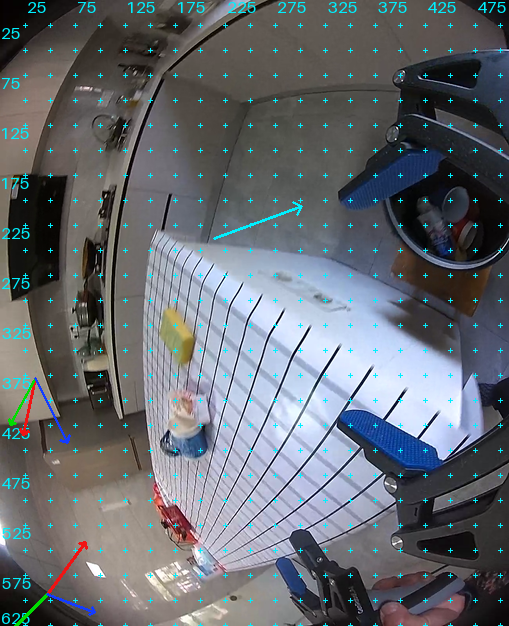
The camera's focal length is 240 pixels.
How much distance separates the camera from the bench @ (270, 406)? 27.8 centimeters
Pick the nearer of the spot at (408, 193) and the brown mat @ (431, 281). the spot at (408, 193)
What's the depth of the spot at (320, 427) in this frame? 22.9 centimeters
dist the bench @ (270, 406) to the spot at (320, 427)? 7.2 centimeters
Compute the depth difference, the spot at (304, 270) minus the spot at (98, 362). -95.7 centimeters
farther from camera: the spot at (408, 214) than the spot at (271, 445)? yes
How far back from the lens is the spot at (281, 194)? 128.6 centimeters
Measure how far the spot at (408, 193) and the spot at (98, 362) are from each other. 218.3 centimeters
